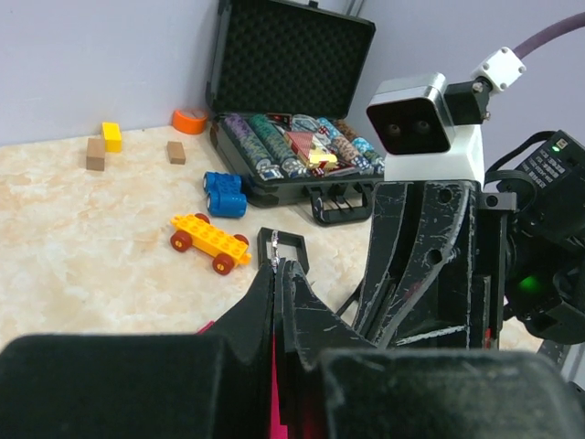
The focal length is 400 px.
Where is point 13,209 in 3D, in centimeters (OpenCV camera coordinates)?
(-35.1, -1.2, 48.2)

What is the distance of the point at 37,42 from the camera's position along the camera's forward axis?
512 mm

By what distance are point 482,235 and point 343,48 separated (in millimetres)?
677

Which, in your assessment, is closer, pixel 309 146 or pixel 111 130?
pixel 111 130

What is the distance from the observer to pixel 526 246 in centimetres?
27.0

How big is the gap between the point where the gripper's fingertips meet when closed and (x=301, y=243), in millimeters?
450

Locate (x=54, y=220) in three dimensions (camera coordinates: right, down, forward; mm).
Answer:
(-304, 2, 492)

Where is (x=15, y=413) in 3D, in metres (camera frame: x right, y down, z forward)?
(-0.021, 0.015, 0.029)

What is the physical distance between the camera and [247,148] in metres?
0.670

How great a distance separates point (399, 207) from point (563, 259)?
0.133 m

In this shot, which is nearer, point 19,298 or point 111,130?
point 19,298

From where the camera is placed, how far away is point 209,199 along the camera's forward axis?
0.598 metres

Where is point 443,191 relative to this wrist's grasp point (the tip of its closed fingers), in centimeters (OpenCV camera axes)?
(8.3, -3.4, 5.8)

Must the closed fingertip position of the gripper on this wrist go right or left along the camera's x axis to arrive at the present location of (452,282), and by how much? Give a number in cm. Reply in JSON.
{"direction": "right", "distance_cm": 8.7}

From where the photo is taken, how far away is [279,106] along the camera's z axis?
802 millimetres

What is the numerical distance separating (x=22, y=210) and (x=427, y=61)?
747mm

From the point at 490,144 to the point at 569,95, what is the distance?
14.4 centimetres

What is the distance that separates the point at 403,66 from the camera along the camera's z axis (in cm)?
82.5

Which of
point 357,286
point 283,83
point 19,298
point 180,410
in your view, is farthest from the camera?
point 283,83

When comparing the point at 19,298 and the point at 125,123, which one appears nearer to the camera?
the point at 19,298

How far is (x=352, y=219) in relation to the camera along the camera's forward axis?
0.702 meters

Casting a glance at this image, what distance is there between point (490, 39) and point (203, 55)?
515mm

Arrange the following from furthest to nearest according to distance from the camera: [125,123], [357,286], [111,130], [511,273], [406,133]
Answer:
[125,123], [111,130], [357,286], [511,273], [406,133]

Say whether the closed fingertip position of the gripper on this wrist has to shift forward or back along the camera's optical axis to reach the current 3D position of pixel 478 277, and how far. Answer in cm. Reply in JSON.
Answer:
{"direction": "forward", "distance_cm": 5.6}

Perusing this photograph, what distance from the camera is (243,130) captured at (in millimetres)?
706

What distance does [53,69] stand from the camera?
54.5 cm

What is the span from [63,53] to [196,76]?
0.236 m
